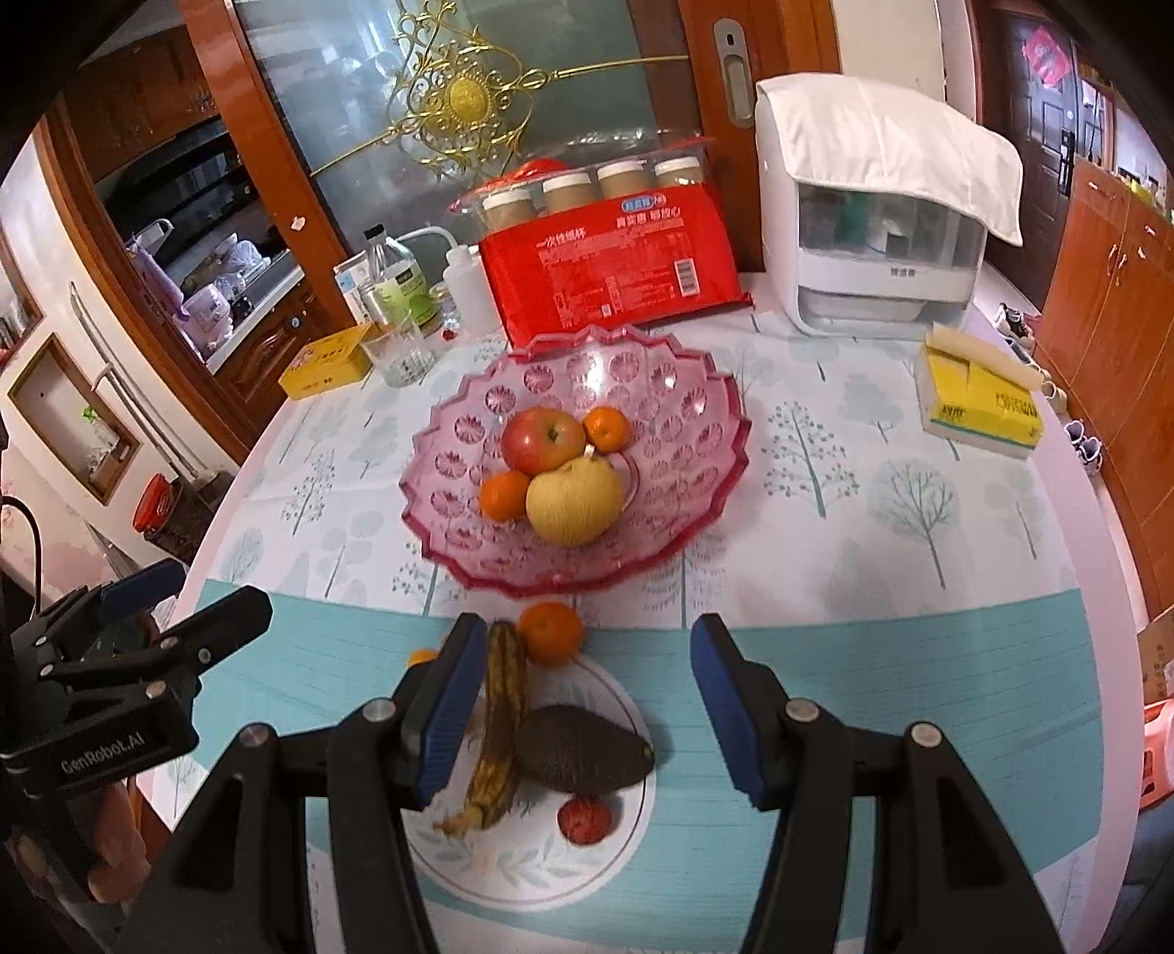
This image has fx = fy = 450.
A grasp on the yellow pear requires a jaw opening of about 2.8 inches.
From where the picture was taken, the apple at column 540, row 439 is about 14.0 inches away.
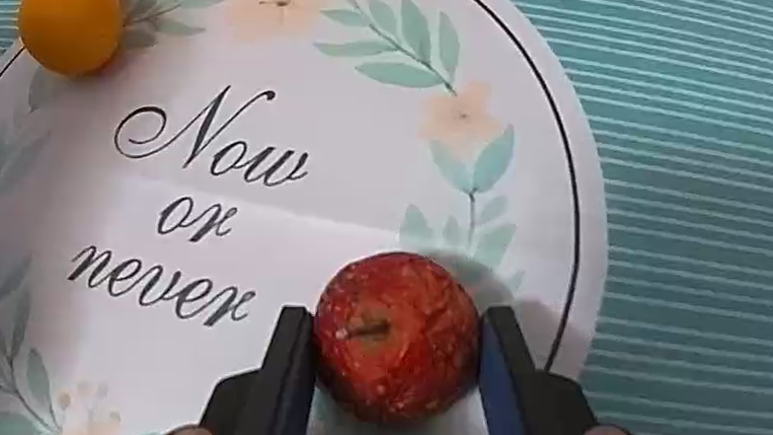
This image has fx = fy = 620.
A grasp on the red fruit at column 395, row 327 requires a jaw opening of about 1.2 inches.
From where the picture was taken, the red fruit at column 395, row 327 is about 4.1 inches away.
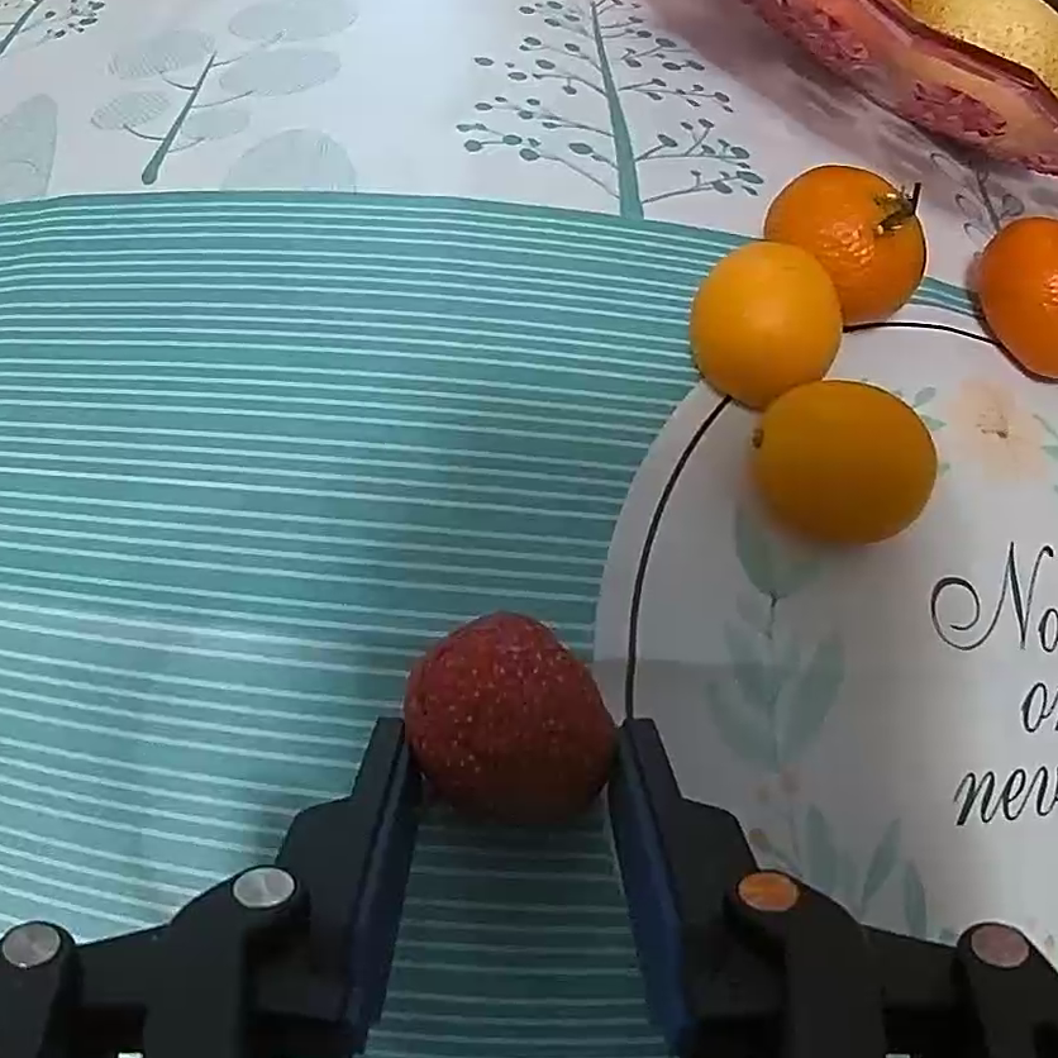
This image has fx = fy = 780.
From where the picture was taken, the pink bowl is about 5.5 inches away.
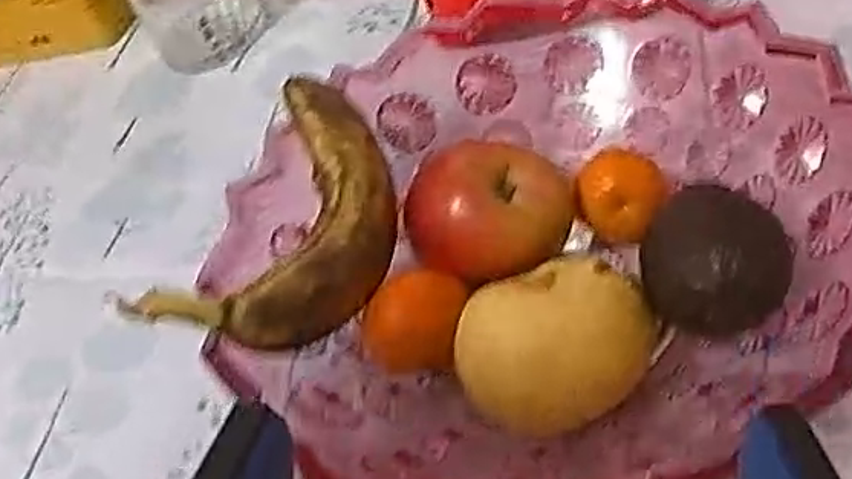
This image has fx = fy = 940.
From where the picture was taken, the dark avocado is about 12.6 inches away.
